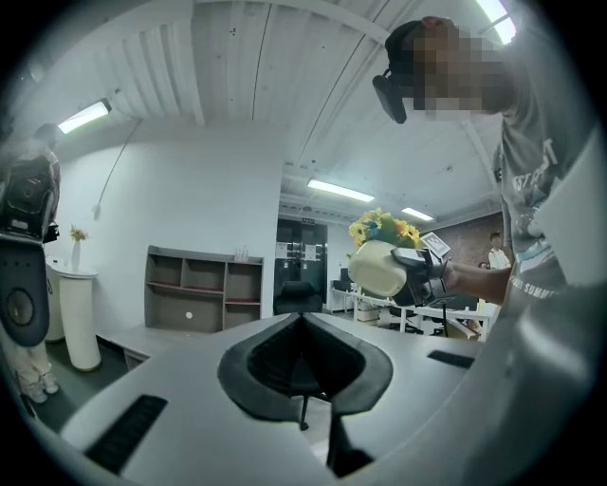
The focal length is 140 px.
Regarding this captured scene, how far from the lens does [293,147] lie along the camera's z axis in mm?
1578

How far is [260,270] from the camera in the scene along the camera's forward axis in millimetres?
896

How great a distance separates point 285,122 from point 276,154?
1.517ft

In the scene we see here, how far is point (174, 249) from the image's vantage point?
752 mm

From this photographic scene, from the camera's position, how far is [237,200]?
956 mm

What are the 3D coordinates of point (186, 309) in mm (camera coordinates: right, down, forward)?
(-733, 425, 695)

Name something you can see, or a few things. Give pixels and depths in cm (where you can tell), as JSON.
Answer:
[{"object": "white pedestal", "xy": [79, 318]}, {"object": "vase", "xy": [377, 269], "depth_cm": 29.5}]

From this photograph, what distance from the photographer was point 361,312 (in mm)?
2383

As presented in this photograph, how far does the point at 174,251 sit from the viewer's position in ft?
2.454

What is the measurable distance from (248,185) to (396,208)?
319.3 cm

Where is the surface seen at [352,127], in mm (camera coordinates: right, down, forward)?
(507, -1199, 1223)

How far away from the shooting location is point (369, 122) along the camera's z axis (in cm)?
113.0

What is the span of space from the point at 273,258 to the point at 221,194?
0.605m

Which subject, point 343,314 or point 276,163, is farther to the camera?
point 343,314

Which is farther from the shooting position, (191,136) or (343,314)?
(343,314)

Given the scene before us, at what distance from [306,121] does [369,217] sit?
4.771ft

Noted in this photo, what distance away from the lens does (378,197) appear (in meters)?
2.606

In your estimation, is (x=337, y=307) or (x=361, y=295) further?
(x=337, y=307)
